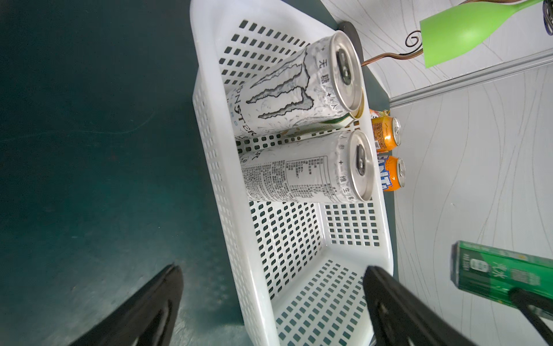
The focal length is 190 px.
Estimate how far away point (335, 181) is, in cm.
14.1
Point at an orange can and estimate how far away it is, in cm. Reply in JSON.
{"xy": [390, 165], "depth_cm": 35.2}
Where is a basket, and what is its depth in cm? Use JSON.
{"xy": [302, 249], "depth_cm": 31.0}
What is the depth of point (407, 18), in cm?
49.2
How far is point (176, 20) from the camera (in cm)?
20.5
